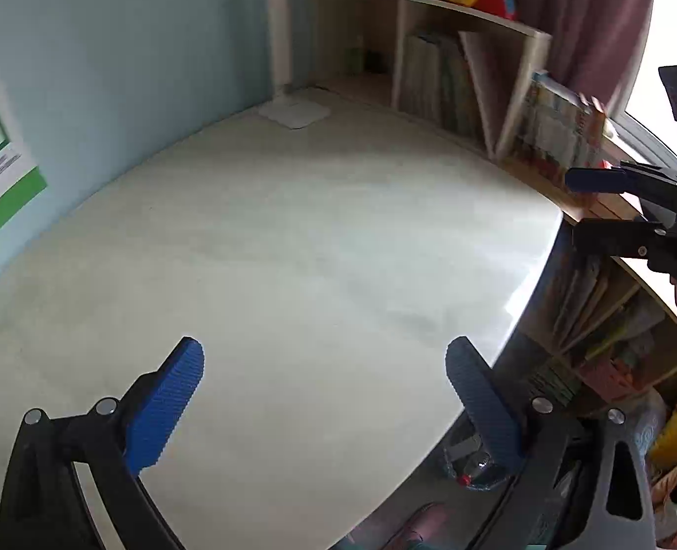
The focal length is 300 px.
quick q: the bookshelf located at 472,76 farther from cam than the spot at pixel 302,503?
Yes.
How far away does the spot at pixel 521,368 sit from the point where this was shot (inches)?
35.2 in.
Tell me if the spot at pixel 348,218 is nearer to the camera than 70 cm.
Yes.
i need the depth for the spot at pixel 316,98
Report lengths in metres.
0.633 m.
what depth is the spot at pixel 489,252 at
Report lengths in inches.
14.4 in.
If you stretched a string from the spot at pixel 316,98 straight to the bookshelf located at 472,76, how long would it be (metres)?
0.371 m.
